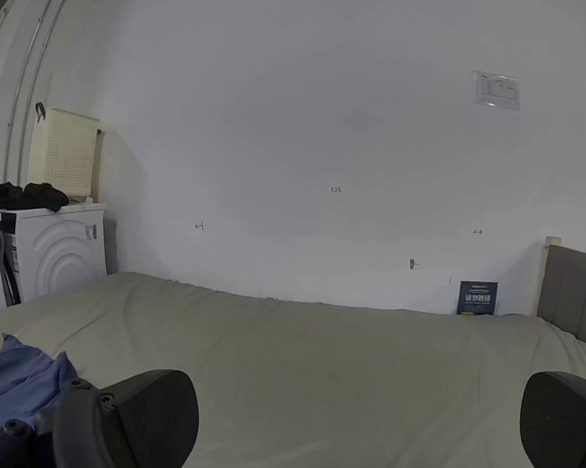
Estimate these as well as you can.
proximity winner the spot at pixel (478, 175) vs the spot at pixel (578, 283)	The spot at pixel (578, 283).
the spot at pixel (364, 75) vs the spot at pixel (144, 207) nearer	The spot at pixel (364, 75).
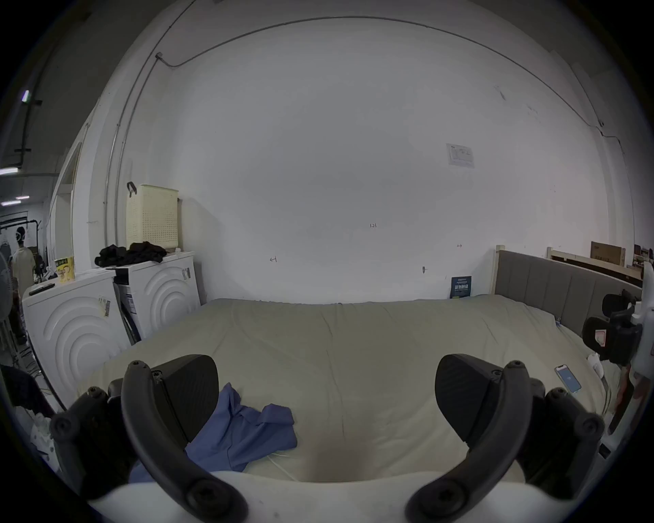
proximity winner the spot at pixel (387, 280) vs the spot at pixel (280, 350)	The spot at pixel (280, 350).
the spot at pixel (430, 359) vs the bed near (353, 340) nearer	The spot at pixel (430, 359).
